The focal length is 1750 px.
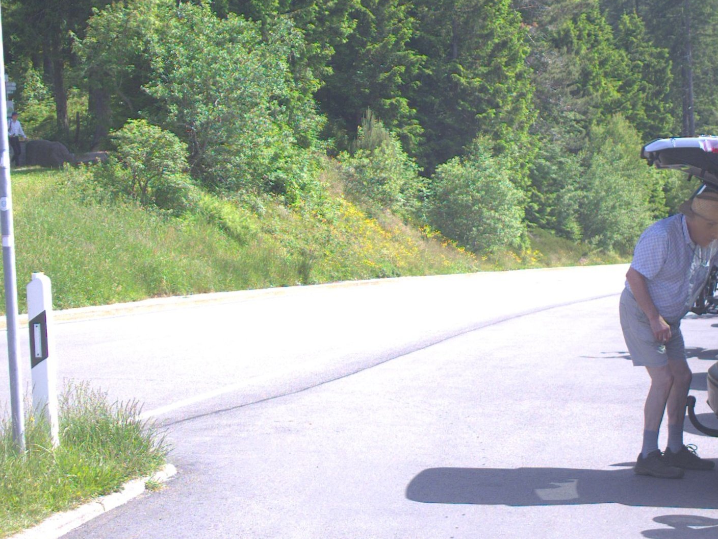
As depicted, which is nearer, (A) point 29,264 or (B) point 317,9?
(A) point 29,264

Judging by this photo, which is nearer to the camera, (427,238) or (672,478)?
(672,478)

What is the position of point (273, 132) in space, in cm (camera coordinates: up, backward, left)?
(426, -5462, 266)

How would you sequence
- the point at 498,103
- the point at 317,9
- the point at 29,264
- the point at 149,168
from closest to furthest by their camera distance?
1. the point at 29,264
2. the point at 149,168
3. the point at 317,9
4. the point at 498,103

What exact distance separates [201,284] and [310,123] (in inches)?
802

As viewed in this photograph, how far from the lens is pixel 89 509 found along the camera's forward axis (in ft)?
28.3

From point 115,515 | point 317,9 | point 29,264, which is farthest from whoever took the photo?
point 317,9

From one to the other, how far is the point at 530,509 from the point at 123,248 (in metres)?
31.2

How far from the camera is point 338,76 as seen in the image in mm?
74990

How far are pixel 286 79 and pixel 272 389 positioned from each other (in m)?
38.2

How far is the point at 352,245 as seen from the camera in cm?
5551

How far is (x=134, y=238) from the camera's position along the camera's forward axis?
41.0 meters

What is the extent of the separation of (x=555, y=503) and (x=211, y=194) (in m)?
38.6

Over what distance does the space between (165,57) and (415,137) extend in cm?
2629

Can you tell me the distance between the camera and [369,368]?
17.6 metres

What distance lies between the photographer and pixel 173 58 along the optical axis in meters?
50.2

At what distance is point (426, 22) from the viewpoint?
77752 millimetres

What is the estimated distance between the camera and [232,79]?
50.6 metres

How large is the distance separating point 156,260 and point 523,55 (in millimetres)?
41749

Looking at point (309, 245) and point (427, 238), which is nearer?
point (309, 245)

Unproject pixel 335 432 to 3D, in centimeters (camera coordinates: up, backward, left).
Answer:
(-113, -1223, 17)

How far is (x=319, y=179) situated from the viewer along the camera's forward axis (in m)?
58.3

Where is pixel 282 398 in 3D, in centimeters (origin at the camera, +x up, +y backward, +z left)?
(-107, -1464, 64)
